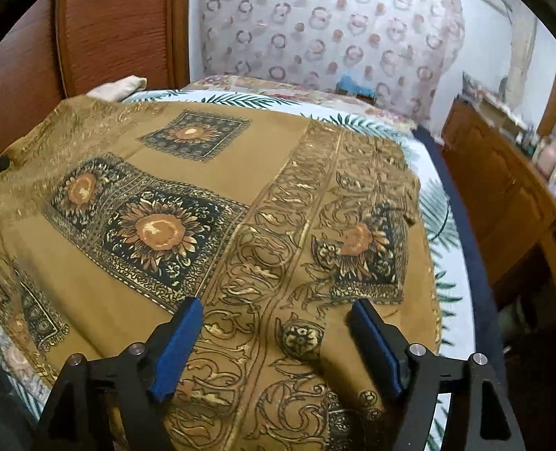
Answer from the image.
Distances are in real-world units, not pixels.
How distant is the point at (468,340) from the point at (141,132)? Best guess: 14.4 inches.
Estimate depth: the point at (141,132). I'd say 9.1 inches.
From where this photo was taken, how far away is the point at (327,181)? About 7.8 inches from the camera.
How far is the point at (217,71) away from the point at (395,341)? Around 94.0 inches, point to point.
